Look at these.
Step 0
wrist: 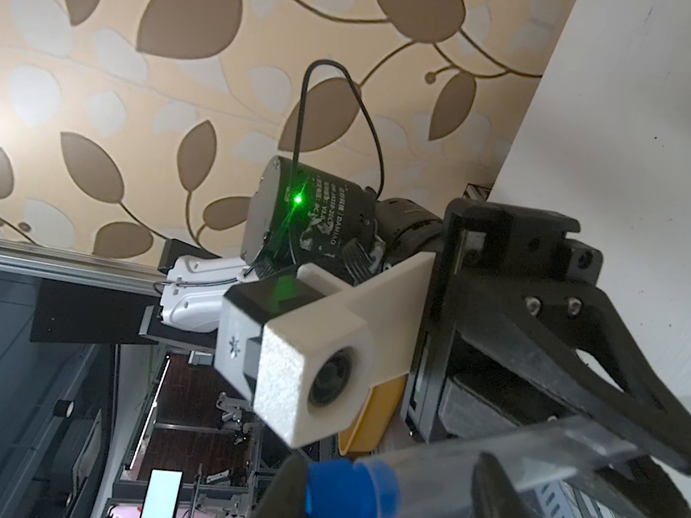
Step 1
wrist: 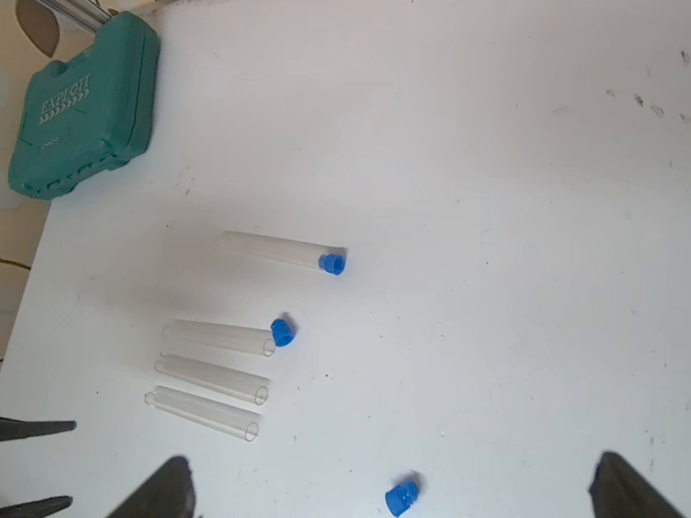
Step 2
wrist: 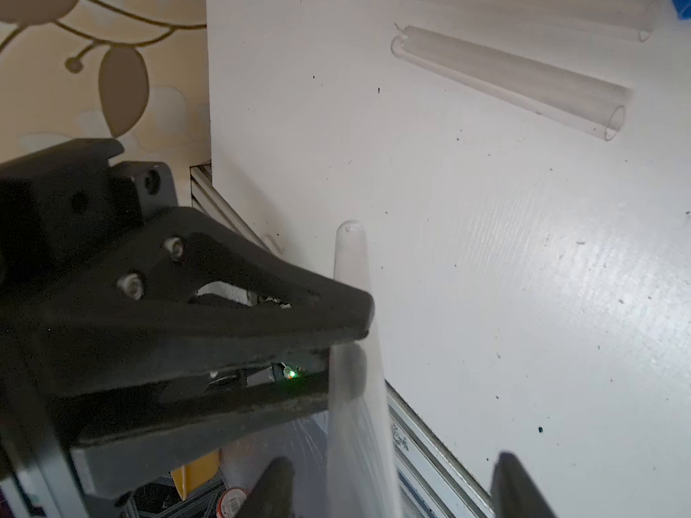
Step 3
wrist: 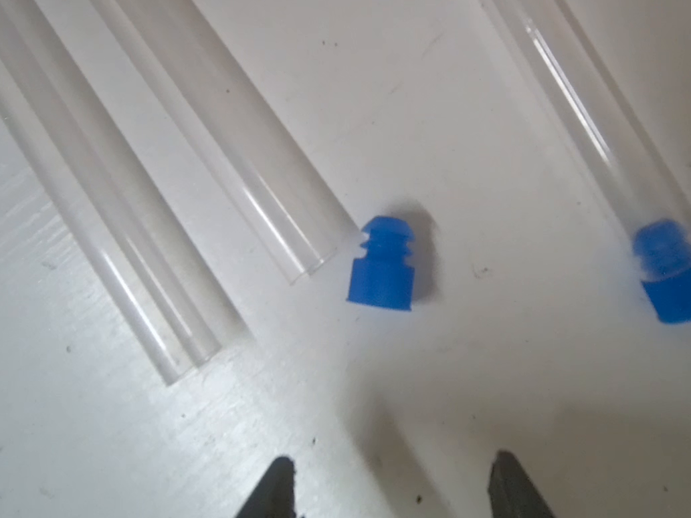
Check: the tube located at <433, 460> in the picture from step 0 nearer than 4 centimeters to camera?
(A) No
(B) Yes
A
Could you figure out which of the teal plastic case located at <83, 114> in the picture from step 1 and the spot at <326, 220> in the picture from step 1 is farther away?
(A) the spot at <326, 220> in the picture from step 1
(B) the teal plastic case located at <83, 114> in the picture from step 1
B
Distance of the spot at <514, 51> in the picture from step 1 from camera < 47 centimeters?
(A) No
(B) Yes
B
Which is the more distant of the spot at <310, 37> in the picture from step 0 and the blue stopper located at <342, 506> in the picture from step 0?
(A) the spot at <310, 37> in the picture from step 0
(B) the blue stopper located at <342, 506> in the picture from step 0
A
